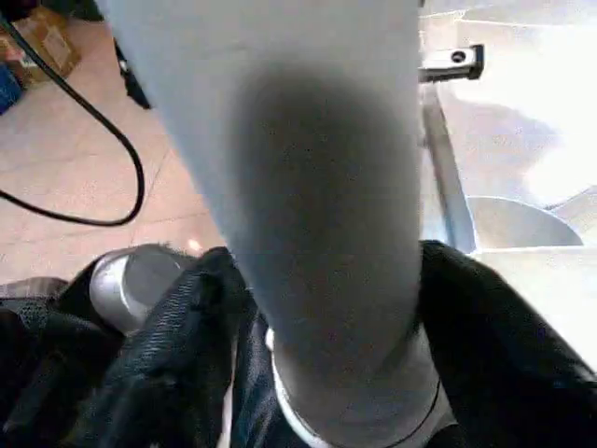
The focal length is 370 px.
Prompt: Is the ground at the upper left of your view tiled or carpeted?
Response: The ground there looks tiled.

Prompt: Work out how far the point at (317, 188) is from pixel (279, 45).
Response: Around 0.9 inches.

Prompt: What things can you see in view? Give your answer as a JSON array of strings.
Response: ["large pale grey tapered object", "small grey cylinder", "black cable", "dark blurry shapes", "metal bracket", "pale surface", "brown box", "floor"]

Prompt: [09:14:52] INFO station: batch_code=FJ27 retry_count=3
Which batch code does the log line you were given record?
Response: The batch code is FJ27.

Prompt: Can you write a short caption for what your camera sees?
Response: A large pale grey tapered object fills the middle of the view, with dark blurry shapes on either side of its lower end.

